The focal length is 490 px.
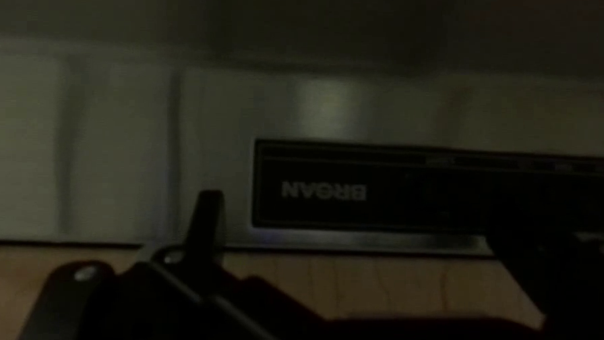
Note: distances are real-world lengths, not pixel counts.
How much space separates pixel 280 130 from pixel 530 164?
9.2 centimetres

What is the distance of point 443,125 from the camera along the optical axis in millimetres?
182

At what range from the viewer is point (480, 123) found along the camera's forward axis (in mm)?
185

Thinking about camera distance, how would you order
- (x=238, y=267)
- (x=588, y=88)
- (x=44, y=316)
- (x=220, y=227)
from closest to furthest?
1. (x=44, y=316)
2. (x=220, y=227)
3. (x=238, y=267)
4. (x=588, y=88)

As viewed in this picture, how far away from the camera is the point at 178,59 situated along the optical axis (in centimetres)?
16.7

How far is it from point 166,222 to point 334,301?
2.42 inches

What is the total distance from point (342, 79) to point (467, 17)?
45 millimetres

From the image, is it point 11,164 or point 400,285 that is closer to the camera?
point 11,164

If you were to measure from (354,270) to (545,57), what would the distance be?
0.337 ft

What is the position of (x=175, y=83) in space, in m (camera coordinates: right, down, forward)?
(-0.043, -0.029, 0.166)

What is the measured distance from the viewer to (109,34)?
160 millimetres

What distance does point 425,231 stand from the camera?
0.175 meters

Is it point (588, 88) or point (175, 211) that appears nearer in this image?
point (175, 211)

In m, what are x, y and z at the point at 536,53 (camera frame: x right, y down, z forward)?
(0.083, -0.042, 0.182)

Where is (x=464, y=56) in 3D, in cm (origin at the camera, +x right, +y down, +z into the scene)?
(5.8, -4.1, 18.0)

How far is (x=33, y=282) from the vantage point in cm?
15.0

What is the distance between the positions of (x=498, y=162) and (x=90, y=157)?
14.2cm

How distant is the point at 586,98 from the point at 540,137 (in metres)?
0.026

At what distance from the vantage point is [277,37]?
0.166 metres

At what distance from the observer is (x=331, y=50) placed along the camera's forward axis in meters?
0.173

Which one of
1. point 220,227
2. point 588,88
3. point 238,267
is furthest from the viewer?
point 588,88

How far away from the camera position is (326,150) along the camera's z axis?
173mm

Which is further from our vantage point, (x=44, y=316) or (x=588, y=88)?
(x=588, y=88)
